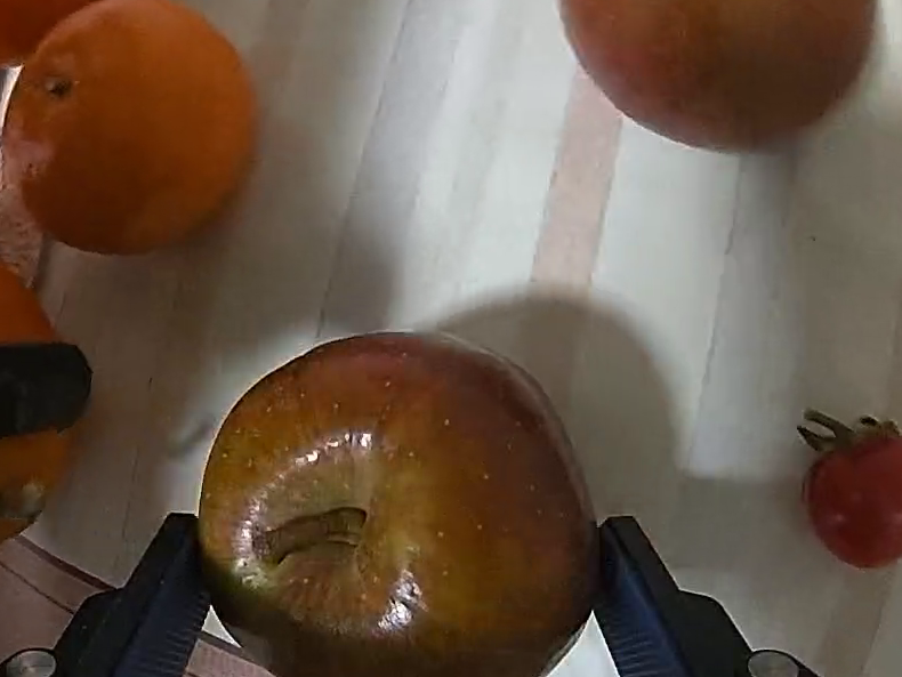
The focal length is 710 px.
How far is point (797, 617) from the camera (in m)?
0.122
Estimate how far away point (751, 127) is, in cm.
11.2
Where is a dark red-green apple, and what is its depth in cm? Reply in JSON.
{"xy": [394, 524], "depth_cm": 8.9}
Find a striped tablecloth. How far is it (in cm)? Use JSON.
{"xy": [405, 119], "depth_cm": 16.1}
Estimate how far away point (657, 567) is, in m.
0.092
